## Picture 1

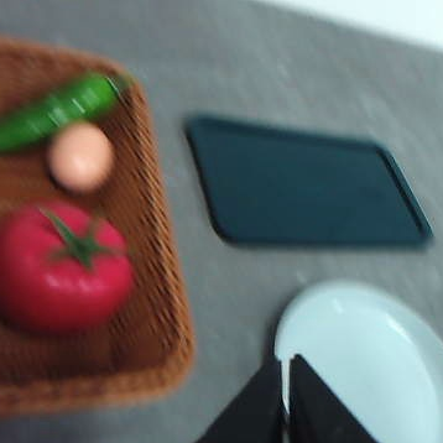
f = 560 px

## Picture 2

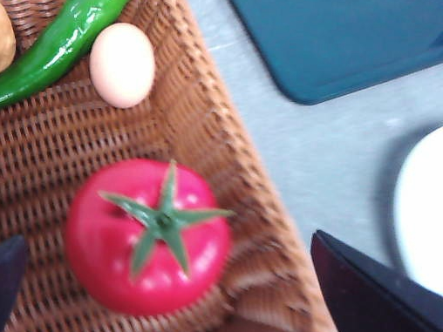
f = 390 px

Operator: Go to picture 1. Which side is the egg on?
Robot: left
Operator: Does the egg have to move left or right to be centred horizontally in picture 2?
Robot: right
